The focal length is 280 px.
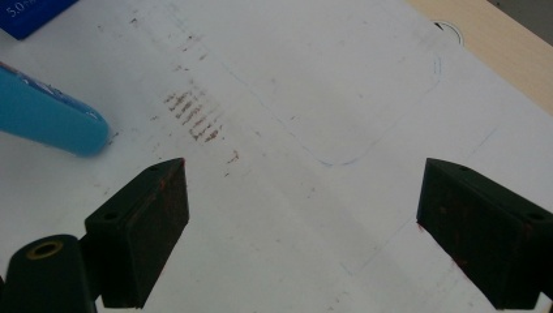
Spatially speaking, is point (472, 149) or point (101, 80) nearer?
point (472, 149)

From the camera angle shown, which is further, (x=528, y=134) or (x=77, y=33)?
(x=77, y=33)

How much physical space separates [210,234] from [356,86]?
22.5 cm

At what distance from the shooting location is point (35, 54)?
1.151 ft

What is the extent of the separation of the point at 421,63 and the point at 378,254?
21.9 centimetres

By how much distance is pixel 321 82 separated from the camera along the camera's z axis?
0.32 metres

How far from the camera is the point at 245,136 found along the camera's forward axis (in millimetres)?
311

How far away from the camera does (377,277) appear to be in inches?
10.59

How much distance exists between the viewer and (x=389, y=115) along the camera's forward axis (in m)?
0.31

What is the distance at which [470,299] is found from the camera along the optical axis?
0.26 meters

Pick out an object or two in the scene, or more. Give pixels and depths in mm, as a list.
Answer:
- sheet (307, 131): 309 mm
- bottle (50, 118): 238 mm

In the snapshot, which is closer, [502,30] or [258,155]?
[258,155]

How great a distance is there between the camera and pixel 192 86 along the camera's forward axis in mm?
330

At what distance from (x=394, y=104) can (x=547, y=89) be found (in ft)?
0.61

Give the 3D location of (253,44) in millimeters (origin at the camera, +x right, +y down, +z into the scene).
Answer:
(-27, -134, 340)

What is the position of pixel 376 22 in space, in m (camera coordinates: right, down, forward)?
(0.121, -0.161, 0.340)

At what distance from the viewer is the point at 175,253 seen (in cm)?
28.3

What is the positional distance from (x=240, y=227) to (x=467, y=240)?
23.3cm
